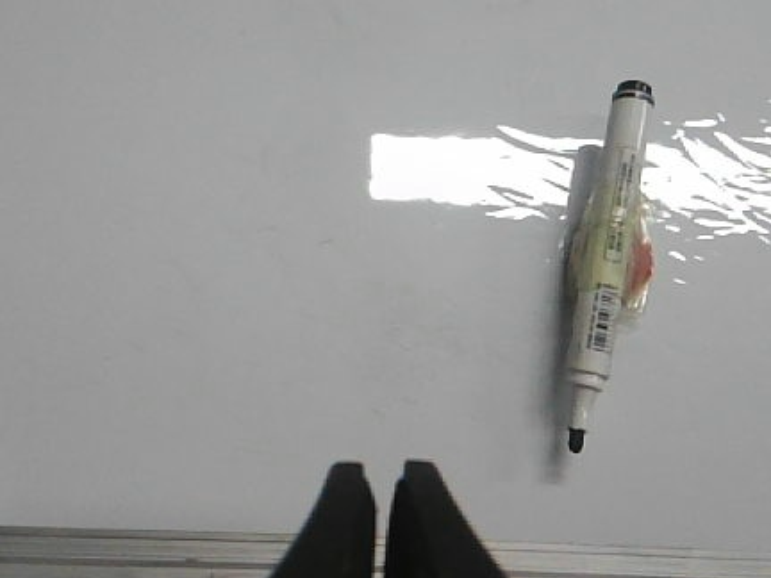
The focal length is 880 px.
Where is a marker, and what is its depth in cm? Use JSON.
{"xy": [596, 261], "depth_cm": 32.5}
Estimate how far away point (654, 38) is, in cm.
37.7
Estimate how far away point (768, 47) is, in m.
0.378
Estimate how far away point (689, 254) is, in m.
0.340
